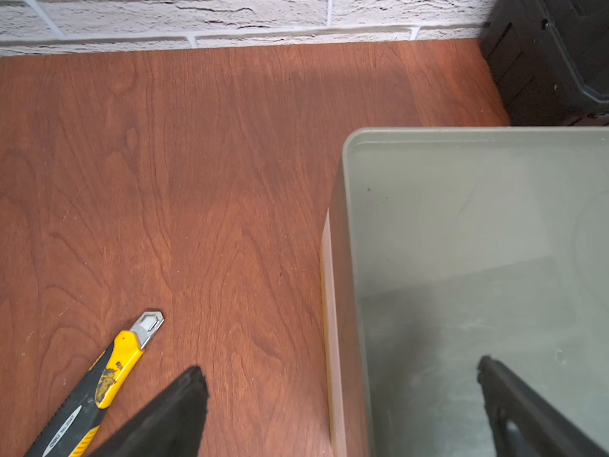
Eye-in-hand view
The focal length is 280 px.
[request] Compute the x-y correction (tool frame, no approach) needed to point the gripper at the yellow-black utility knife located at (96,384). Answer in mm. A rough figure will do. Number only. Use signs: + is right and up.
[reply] -222, -154
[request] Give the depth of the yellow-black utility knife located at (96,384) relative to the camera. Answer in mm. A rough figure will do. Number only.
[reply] 252
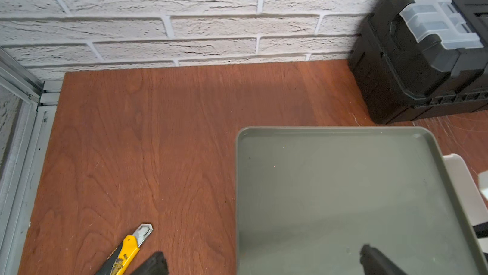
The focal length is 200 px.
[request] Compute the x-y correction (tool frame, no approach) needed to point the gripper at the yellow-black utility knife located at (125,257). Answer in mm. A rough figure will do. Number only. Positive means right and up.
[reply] -211, -192
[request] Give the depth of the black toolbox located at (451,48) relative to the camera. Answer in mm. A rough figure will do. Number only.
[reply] 330
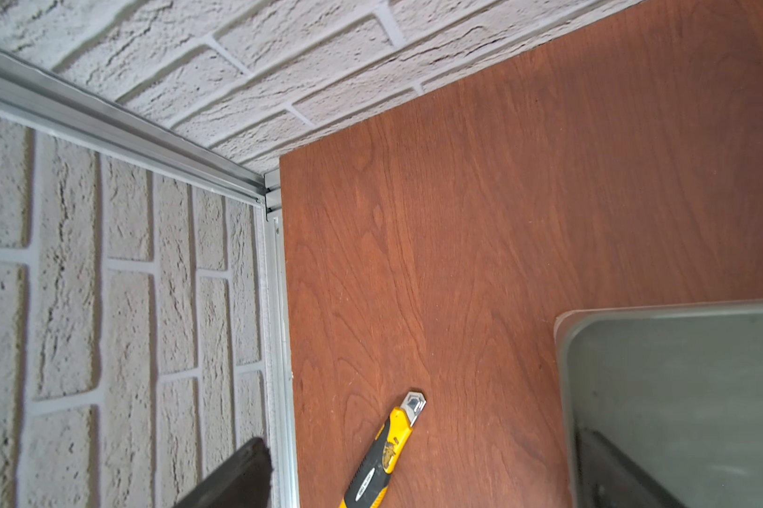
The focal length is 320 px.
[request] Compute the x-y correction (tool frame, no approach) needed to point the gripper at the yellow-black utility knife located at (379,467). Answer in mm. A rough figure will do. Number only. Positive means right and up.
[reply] -48, -236
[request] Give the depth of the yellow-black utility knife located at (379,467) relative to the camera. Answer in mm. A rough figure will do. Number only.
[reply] 330
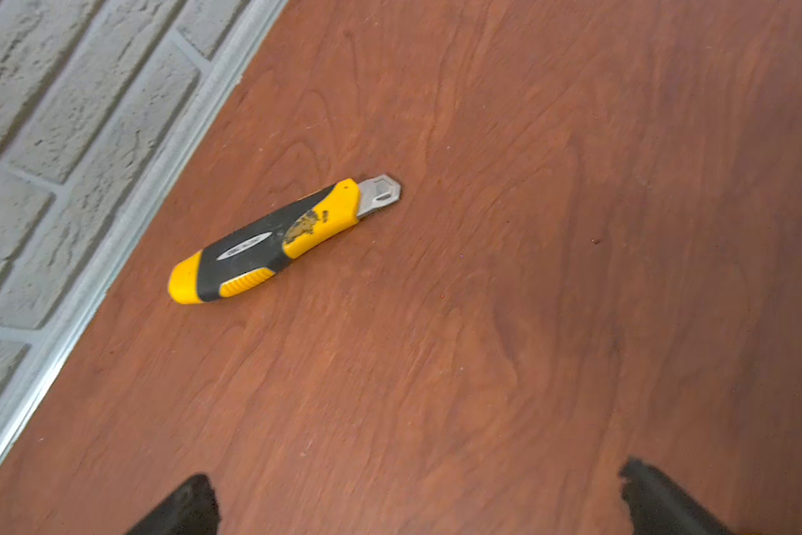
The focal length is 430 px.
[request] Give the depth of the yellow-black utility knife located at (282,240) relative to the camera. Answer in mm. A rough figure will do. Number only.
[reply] 268
